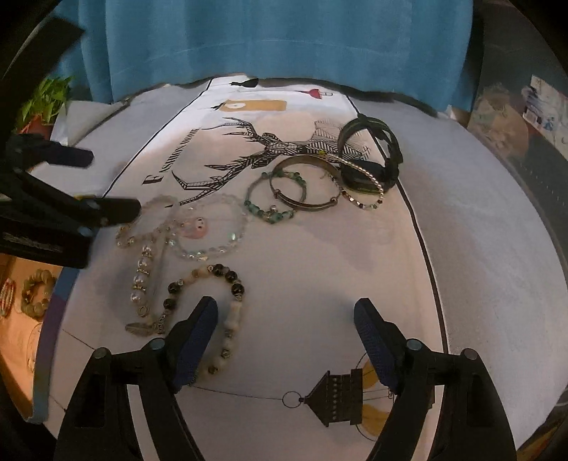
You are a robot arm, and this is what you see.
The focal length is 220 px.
Operator: I want to know how far the white printed cloth located at 302,284 is from the camera.
[A] 13.3 cm [B] 25.9 cm
Robot: A
Operator: which one is more distant the black cuff located at 373,156 or the spot at pixel 230,94
[A] the spot at pixel 230,94 [B] the black cuff located at 373,156
Robot: A
Operator: Does the spot at pixel 254,266 lie farther from the camera than the spot at pixel 349,403?
[A] Yes [B] No
Robot: A
Operator: Estimate depth: the spot at pixel 249,98.
[A] 58.6 cm [B] 34.4 cm [C] 20.2 cm
Robot: B
Operator: What's the depth to the spot at pixel 250,300?
[A] 6.1 cm [B] 12.6 cm
Robot: B
